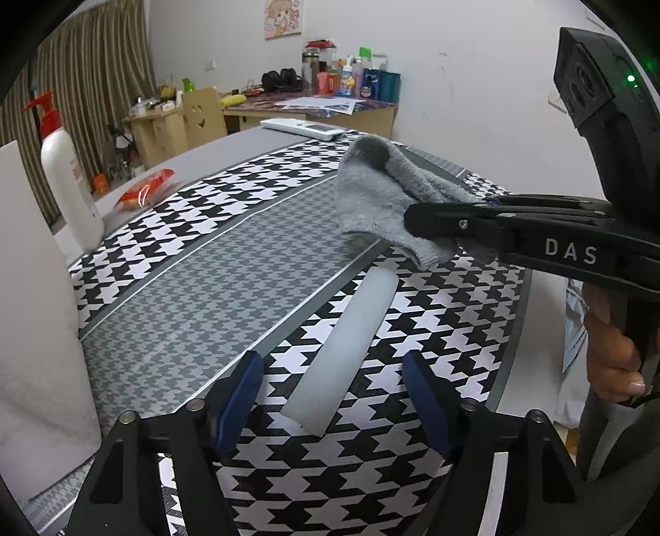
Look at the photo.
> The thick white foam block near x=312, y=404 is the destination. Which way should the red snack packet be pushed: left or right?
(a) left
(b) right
b
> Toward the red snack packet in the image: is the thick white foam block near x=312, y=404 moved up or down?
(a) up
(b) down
a
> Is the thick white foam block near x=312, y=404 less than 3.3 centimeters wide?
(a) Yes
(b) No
a
